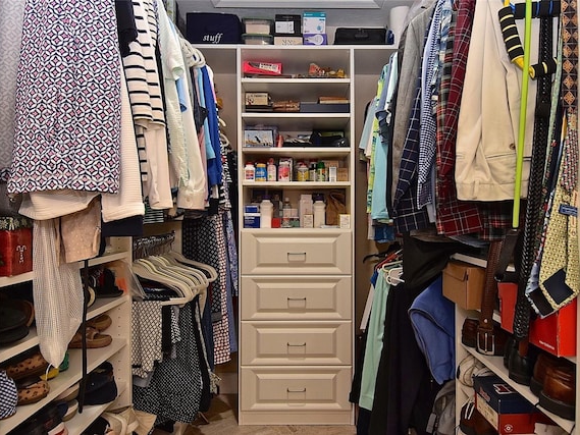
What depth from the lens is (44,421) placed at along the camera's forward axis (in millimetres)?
1196

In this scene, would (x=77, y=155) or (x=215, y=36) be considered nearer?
(x=77, y=155)

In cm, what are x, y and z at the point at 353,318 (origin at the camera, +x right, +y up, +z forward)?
(32, -51, 246)

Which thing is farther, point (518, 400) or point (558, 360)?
point (518, 400)

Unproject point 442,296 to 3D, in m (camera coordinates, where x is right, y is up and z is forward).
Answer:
(0.54, -0.28, 1.72)

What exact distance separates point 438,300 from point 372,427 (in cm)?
57

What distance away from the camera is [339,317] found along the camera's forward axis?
8.01 feet

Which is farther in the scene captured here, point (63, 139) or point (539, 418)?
point (539, 418)

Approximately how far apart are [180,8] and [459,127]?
6.47ft

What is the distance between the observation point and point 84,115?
1.02 m

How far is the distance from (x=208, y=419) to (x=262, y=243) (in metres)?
0.98

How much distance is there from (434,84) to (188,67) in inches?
35.2

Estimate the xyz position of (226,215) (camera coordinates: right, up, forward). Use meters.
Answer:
(-0.31, 0.01, 2.39)

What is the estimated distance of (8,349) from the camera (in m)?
1.01

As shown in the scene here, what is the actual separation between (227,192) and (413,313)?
1.13m

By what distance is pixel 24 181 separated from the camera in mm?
988

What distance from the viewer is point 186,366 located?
5.90ft

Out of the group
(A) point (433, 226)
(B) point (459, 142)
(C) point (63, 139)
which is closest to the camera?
(C) point (63, 139)

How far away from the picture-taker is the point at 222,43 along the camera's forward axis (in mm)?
2490

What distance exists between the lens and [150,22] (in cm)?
132

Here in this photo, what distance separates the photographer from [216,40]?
2.48 meters

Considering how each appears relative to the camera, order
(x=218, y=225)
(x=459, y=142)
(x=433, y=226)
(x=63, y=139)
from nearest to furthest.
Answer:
(x=63, y=139) → (x=459, y=142) → (x=433, y=226) → (x=218, y=225)

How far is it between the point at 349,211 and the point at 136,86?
61.1 inches
